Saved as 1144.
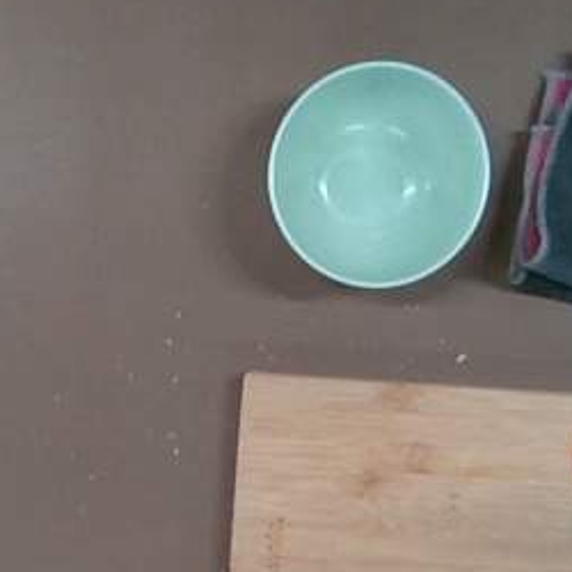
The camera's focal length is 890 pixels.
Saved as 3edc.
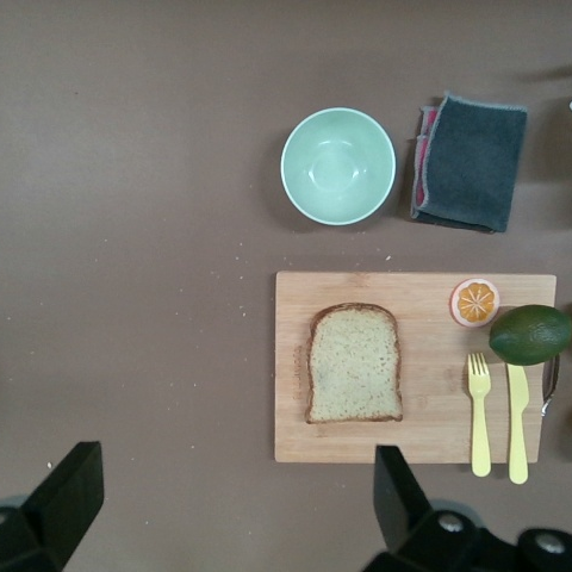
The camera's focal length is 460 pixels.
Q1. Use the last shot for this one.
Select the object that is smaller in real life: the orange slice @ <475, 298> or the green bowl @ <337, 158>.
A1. The orange slice.

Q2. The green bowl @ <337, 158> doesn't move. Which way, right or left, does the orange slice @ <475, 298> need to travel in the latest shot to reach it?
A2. Left.

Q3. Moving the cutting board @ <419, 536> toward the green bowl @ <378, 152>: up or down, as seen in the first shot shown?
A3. Up.

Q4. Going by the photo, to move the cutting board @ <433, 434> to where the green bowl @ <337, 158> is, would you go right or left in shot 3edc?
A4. Left.

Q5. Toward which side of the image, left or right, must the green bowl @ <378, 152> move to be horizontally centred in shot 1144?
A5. Left.

